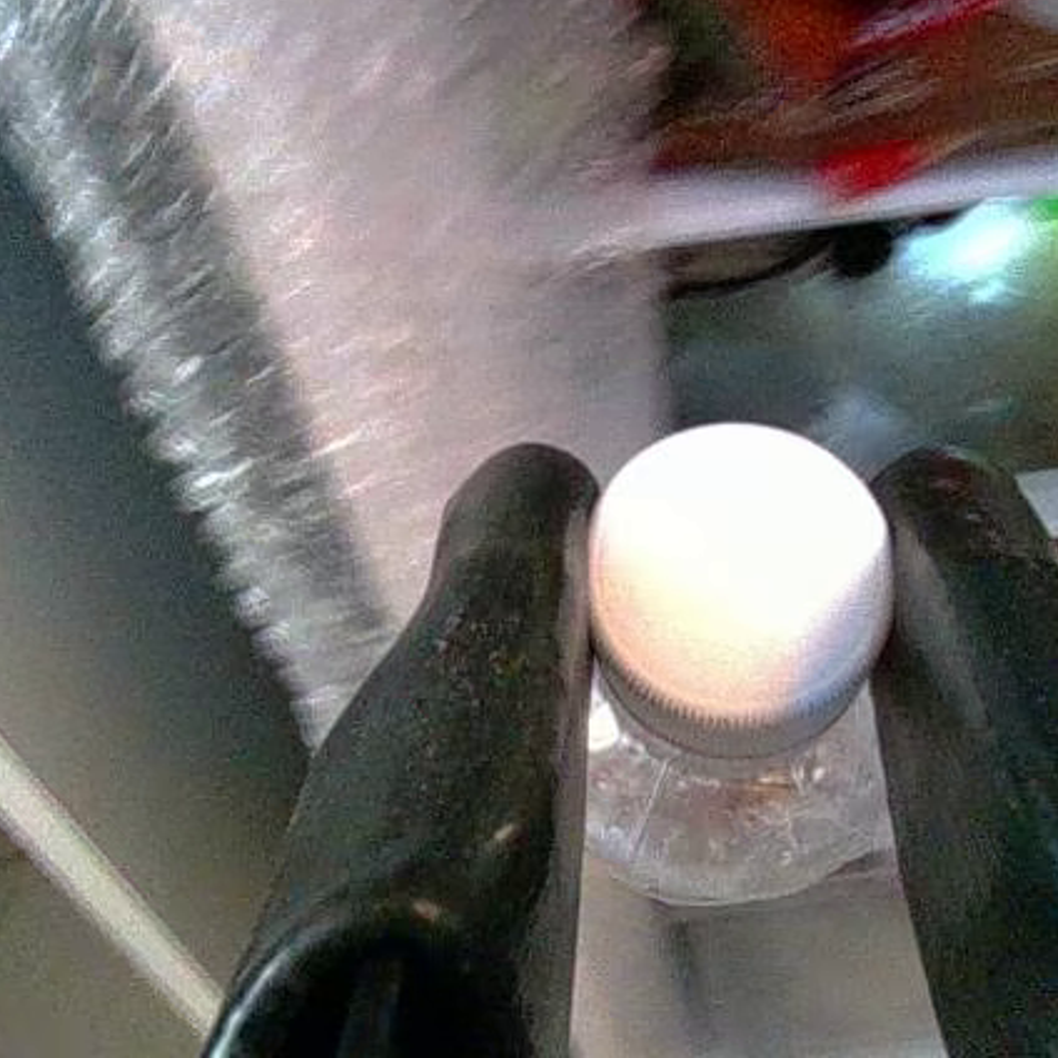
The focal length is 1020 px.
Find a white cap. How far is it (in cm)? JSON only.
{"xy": [739, 565], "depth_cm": 8.5}
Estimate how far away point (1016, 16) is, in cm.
30.3
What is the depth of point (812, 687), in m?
0.082
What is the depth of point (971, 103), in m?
0.306
